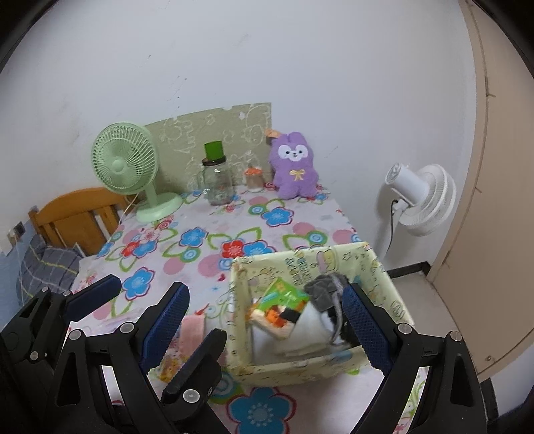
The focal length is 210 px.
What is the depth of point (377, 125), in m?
0.61
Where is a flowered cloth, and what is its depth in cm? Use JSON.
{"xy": [192, 247], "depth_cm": 45.1}
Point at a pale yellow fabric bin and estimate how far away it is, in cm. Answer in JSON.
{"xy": [253, 273], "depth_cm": 27.8}
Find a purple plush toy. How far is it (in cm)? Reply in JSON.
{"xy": [292, 156], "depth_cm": 57.3}
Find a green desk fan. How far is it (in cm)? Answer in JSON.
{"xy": [123, 154], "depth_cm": 40.2}
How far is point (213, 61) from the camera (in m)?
0.47
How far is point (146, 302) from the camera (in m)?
0.33
